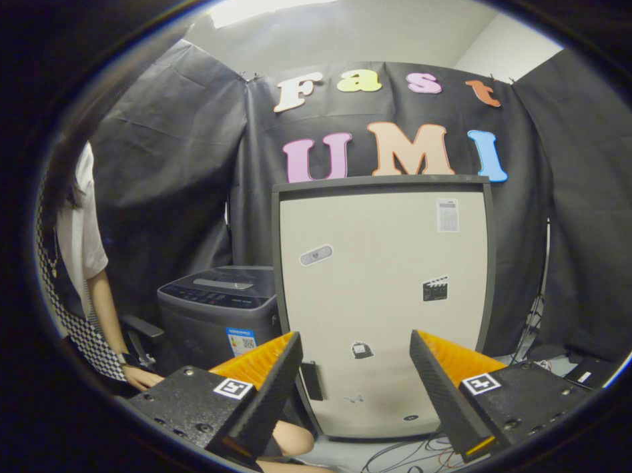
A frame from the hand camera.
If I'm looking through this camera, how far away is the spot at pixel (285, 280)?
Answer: The z-distance from the camera to the spot at pixel (285, 280) is 0.369 metres.
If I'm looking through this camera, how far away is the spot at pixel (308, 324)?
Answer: The z-distance from the camera to the spot at pixel (308, 324) is 0.358 metres.
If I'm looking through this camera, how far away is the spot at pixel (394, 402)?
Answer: The z-distance from the camera to the spot at pixel (394, 402) is 0.315 metres.
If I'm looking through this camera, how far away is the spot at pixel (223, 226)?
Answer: The z-distance from the camera to the spot at pixel (223, 226) is 0.905 metres.
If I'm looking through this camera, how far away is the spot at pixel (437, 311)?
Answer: The z-distance from the camera to the spot at pixel (437, 311) is 0.303 metres.
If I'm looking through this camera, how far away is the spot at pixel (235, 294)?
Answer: The z-distance from the camera to the spot at pixel (235, 294) is 0.465 metres.
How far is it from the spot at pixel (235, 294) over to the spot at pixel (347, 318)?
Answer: Measured in 3D, the distance from the spot at pixel (235, 294) to the spot at pixel (347, 318) is 0.270 metres.
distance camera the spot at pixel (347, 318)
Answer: The depth at the spot at pixel (347, 318) is 0.341 metres.
